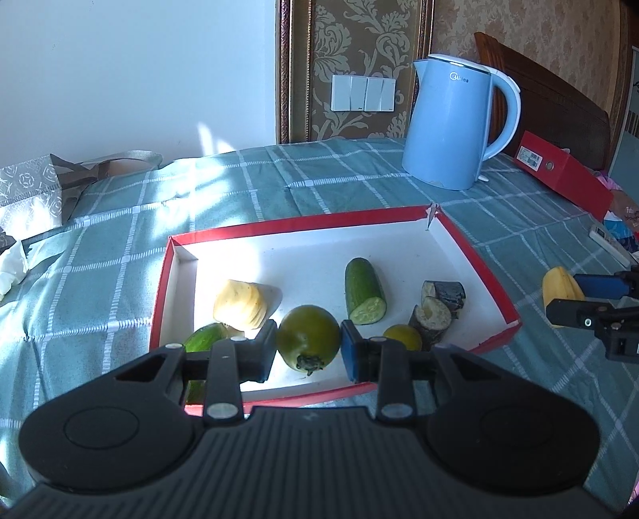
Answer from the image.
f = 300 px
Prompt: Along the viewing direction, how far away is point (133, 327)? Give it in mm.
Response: 240mm.

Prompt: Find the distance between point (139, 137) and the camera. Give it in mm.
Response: 583mm.

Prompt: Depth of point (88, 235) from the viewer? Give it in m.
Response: 0.340m.

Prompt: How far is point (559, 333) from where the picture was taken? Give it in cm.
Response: 24.0cm.

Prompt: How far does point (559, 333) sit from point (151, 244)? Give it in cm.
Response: 49.9cm.

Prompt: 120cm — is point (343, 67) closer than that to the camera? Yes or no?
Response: Yes.

